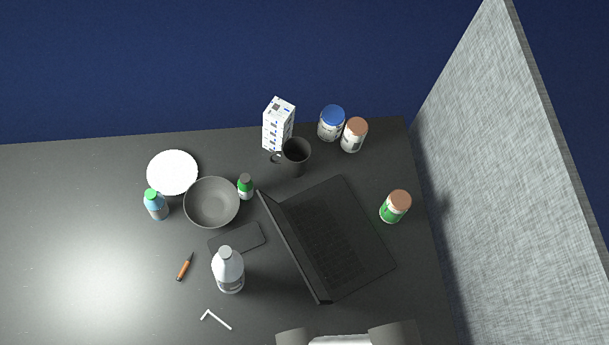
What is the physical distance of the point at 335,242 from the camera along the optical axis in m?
1.419

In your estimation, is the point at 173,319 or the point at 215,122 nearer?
the point at 173,319

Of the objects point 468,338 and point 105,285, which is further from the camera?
point 468,338

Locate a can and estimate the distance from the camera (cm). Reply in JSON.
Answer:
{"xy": [395, 205], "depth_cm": 136.3}

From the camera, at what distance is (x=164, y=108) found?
249.0 centimetres

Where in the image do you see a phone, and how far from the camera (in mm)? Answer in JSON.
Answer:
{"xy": [239, 238], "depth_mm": 1402}

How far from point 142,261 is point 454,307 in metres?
0.920

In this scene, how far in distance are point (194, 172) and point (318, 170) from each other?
371 millimetres

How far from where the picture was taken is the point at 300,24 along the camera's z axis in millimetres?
2785

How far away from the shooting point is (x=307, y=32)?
2767 mm

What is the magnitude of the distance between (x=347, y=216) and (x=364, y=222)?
0.051m

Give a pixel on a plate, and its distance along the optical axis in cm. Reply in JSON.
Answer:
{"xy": [171, 172], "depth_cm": 146.9}

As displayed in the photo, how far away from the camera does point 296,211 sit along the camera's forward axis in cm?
144.6

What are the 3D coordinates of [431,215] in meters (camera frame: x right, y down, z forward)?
(0.413, 0.141, 1.605)

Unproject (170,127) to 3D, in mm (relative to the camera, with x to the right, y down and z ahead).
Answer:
(-663, -222, 2451)

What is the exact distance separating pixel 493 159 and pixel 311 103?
1.489 metres

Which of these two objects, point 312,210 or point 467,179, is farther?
point 312,210

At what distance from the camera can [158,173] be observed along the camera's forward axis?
4.798 feet

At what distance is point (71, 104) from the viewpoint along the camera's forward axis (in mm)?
2452

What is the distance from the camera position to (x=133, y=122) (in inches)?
96.21
